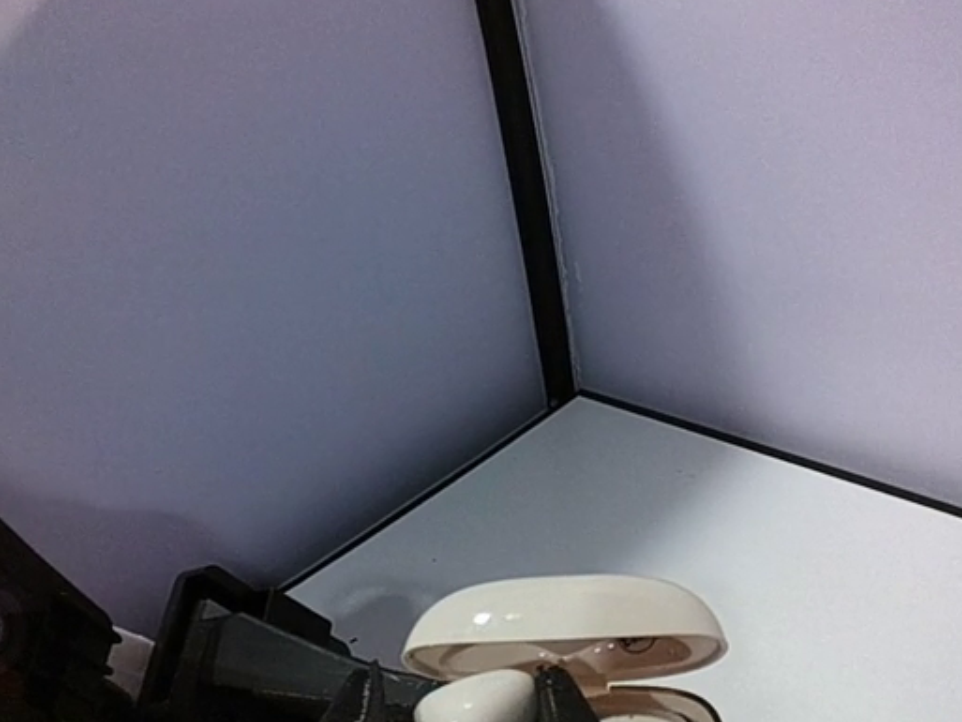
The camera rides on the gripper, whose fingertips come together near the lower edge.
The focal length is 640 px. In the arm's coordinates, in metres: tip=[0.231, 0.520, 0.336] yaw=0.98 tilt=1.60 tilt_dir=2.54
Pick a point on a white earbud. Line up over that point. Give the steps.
White earbud: pixel (473, 721)
Where the gripper would land: (462, 696)
Gap right in the image ≈ 0.003 m
Gap up in the image ≈ -0.008 m
Image right, in the arm's axes = (cos(yaw), sin(yaw)) = (cos(0.98), sin(0.98)) = (0.557, 0.830)
Image up, in the arm's axes = (-sin(yaw), cos(yaw)) = (-0.830, 0.557)
Move = gap right × image right + gap up × image up = 0.003 × (0.557, 0.830) + (-0.008) × (-0.830, 0.557) = (0.008, -0.002) m
Target = tip + move = (0.231, 0.520) + (0.008, -0.002) = (0.239, 0.518) m
Distance to move = √(0.008² + (-0.002)²) = 0.008 m
Lined up already (within 0.02 m)? 0.008 < 0.02, so yes
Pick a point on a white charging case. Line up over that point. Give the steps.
White charging case: pixel (616, 631)
Where the gripper would land: (462, 696)
Gap right in the image ≈ 0.026 m
Gap up in the image ≈ 0.004 m
Image right, in the arm's axes = (cos(yaw), sin(yaw)) = (cos(0.98), sin(0.98)) = (0.557, 0.830)
Image up, in the arm's axes = (-sin(yaw), cos(yaw)) = (-0.830, 0.557)
Move = gap right × image right + gap up × image up = 0.026 × (0.557, 0.830) + 0.004 × (-0.830, 0.557) = (0.011, 0.024) m
Target = tip + move = (0.231, 0.520) + (0.011, 0.024) = (0.242, 0.544) m
Distance to move = √(0.011² + 0.024²) = 0.026 m
Lined up already (within 0.02 m)? 0.026 ≥ 0.02, so no
